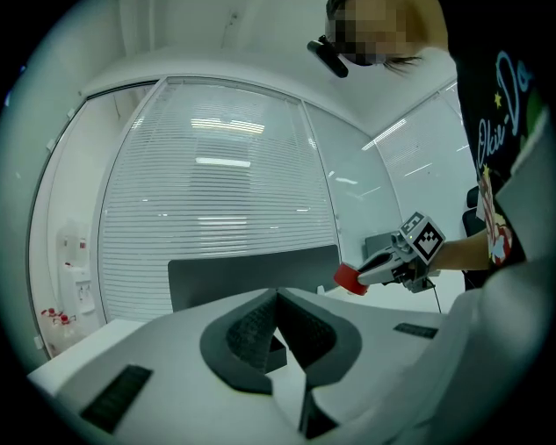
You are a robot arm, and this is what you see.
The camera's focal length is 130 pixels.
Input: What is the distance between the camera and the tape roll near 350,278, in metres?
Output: The tape roll near 350,278 sits about 0.259 m away.
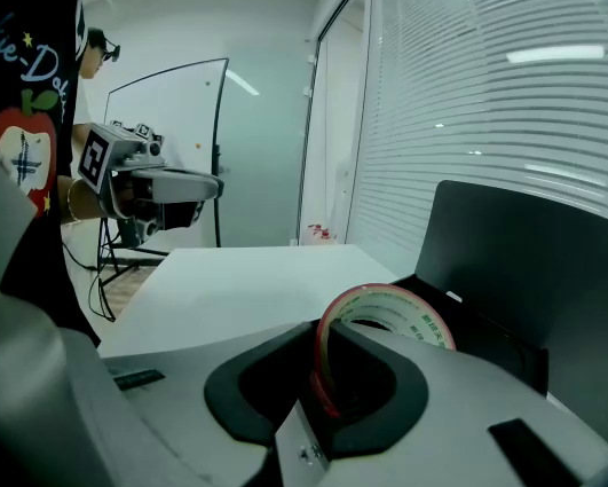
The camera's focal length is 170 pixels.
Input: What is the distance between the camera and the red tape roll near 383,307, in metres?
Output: The red tape roll near 383,307 sits about 0.124 m away.
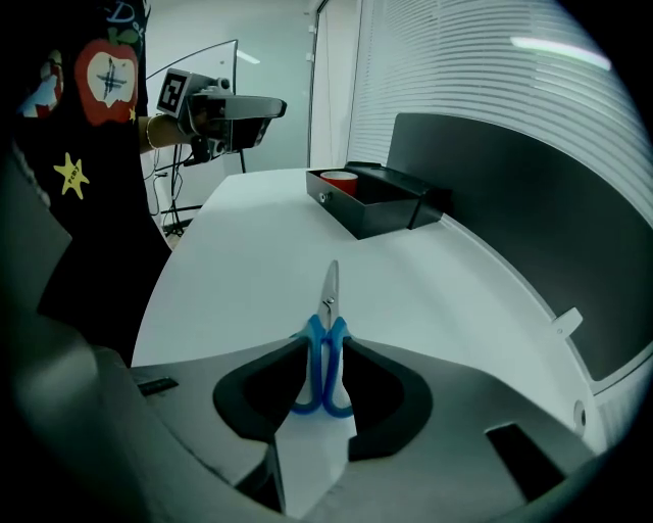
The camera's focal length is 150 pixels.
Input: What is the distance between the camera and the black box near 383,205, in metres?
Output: The black box near 383,205 sits about 0.220 m away.
